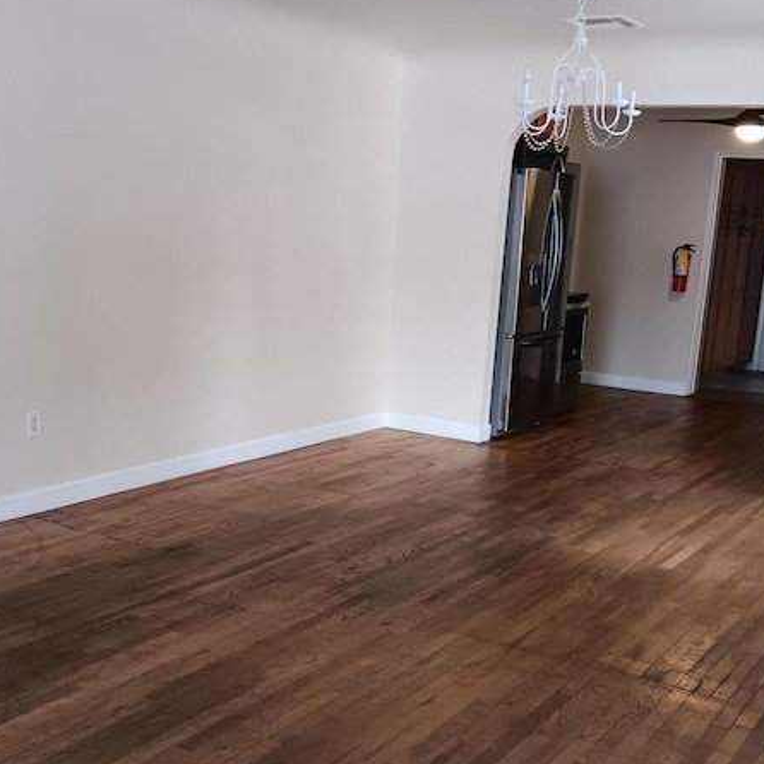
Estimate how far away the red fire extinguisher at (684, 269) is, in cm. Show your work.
Opposite edges: (686, 243), (675, 294)
Actual size ~ 43.7 cm
Size in pixels = sqrt((686 - 675)**2 + (294 - 243)**2) = 52 px
Focal length ~ 1060 px
Depth = focal length * actual size / size in pixels = 1060 * 43.7 / 52 = 890.8 cm
